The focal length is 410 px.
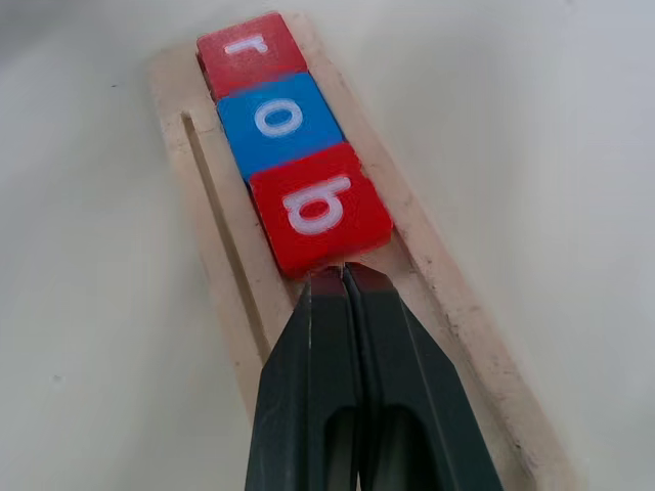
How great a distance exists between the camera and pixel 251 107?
0.400 ft

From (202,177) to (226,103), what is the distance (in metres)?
0.025

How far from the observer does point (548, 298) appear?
10.0 centimetres

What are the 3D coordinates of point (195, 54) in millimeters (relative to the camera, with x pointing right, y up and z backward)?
(-45, 67, -142)

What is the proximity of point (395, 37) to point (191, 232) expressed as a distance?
0.326 ft

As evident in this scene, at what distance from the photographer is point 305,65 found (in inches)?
5.02

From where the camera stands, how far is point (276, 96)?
122 millimetres

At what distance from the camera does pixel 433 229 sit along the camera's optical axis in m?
0.108

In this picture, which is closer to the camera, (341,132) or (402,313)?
(402,313)

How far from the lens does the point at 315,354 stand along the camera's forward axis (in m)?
0.062

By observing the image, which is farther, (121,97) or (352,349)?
(121,97)

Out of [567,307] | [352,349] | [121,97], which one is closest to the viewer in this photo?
[352,349]

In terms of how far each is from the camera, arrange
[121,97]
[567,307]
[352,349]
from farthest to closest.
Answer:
[121,97] → [567,307] → [352,349]

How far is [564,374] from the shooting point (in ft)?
0.298

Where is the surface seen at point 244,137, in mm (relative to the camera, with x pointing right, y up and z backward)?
(-23, 31, -117)

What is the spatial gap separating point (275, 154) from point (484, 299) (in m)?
0.068

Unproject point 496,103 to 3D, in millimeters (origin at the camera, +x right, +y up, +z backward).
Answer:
(55, 45, -127)

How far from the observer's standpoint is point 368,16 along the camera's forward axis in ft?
0.494

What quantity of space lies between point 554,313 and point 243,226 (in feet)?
0.270

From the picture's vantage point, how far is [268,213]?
106 millimetres

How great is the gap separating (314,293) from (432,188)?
59mm

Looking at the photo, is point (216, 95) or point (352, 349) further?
point (216, 95)
